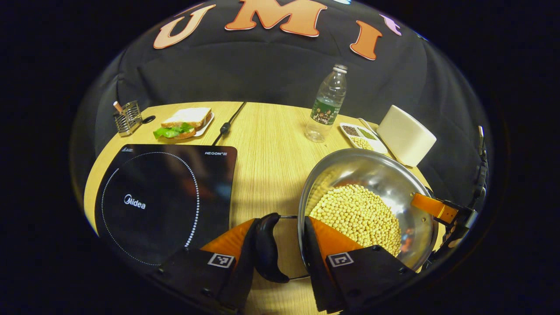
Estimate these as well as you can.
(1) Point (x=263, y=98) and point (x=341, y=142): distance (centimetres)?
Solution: 33.3 centimetres or so.
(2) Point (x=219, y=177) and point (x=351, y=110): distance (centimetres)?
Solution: 56.2 centimetres or so.
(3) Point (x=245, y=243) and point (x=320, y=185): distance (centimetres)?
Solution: 13.6 centimetres or so.
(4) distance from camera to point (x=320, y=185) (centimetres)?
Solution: Depth: 18.8 centimetres.
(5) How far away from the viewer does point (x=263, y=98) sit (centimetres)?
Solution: Somewhere near 47.9 centimetres.
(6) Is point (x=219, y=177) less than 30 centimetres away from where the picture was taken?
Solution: yes
